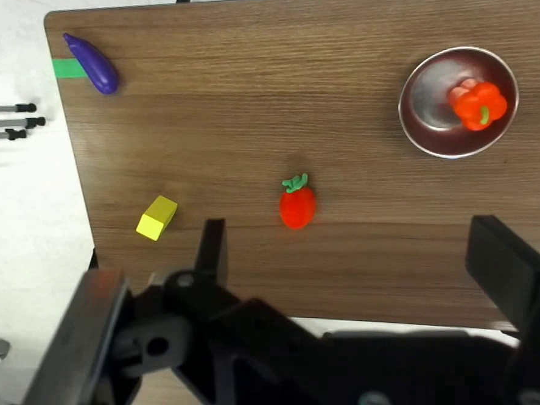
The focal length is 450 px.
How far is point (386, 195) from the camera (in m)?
0.579
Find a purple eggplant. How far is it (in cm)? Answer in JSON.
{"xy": [93, 66], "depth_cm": 54.1}
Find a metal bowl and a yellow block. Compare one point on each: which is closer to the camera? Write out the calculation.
Metal bowl: at (428, 97), depth: about 51.1 cm
Yellow block: at (156, 218), depth: about 60.2 cm
Depths: 51.1 < 60.2
Closer to the camera: metal bowl
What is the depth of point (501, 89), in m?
0.471
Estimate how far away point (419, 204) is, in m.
0.576
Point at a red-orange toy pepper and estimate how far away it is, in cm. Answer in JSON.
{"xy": [480, 107], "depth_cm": 45.2}
